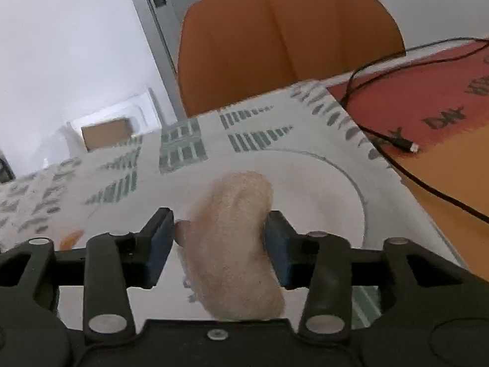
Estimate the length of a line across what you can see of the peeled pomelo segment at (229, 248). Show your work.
Physical size ≈ 2.8 cm
Endpoints: (179, 254), (262, 245)
Size in pixels = √((262 − 179)² + (254 − 245)²) = 83 px
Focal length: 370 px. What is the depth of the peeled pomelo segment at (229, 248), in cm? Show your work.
Depth = focal length × physical size / size in pixels = 370 × 2.8 / 83 = 12.5 cm
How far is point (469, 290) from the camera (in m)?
0.06
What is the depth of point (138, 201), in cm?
30.6
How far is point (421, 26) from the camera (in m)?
1.00
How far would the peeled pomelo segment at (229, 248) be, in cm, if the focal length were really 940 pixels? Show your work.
Depth = focal length × physical size / size in pixels = 940 × 2.8 / 83 = 31.7 cm
